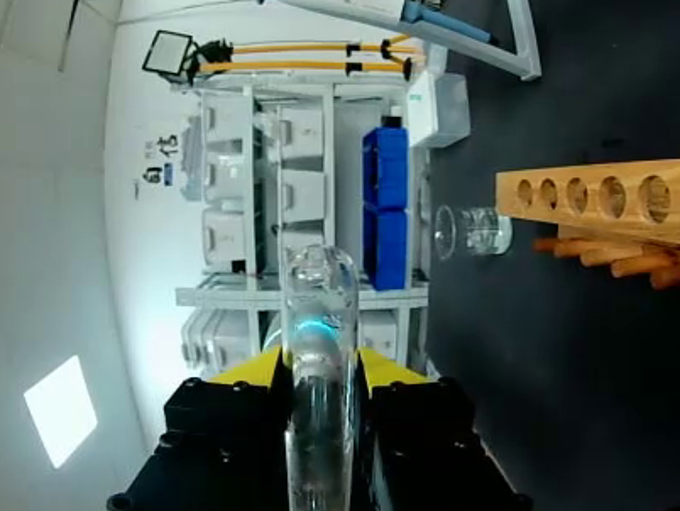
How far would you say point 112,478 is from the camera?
2.060 m

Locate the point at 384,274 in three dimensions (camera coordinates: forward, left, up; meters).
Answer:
(1.852, -0.233, -0.102)

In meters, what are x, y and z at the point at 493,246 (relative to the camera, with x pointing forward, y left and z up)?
(0.405, -0.186, 0.008)

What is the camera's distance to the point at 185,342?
6.307ft

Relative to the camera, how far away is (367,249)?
2.287 metres

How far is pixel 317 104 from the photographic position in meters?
2.068

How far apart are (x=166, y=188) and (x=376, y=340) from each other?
5.705ft

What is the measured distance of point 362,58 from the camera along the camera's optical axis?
1945 mm

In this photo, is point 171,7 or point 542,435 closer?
point 542,435

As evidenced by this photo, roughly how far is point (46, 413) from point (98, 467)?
0.852 meters

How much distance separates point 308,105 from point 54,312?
6.929 feet

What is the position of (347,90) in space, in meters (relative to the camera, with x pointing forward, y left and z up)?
(2.095, -0.056, 1.042)

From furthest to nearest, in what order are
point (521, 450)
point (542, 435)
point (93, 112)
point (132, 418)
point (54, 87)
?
point (132, 418)
point (93, 112)
point (54, 87)
point (521, 450)
point (542, 435)

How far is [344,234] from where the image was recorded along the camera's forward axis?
240.8 cm

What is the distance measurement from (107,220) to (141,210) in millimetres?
333

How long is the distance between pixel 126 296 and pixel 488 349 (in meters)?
2.708

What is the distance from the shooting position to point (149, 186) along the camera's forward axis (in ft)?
7.448

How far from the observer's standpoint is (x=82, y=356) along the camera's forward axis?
6.475 feet

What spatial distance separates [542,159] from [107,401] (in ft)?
10.038

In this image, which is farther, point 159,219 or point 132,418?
point 132,418

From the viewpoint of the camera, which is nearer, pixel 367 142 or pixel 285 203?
pixel 285 203

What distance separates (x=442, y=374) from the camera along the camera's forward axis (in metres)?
0.671

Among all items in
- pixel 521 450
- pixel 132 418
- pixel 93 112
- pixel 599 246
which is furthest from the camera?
pixel 132 418
